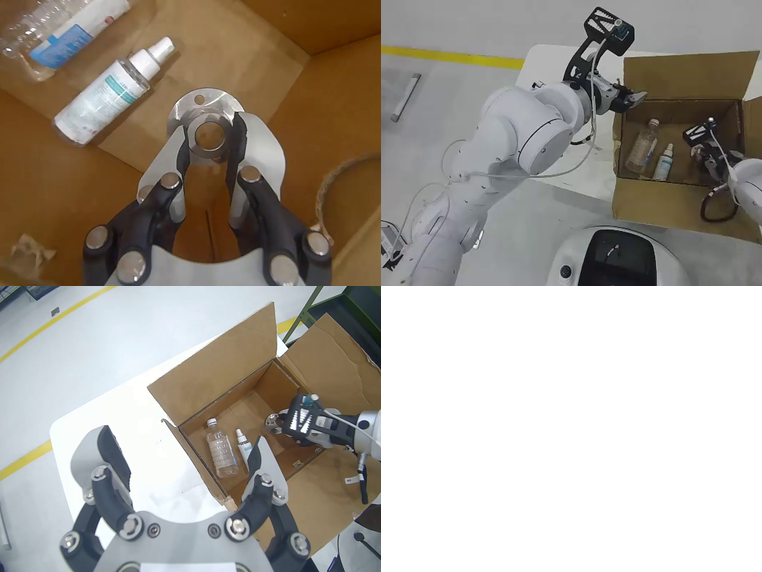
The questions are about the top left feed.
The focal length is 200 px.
Question: Give me a length estimate for the spray bottle located at (x=105, y=96). I need it in inches. Leave out the unit.
Answer: 5.4

Question: Which sits further from the lens, the box located at (x=370, y=42) or the spray bottle located at (x=105, y=96)?
Answer: spray bottle

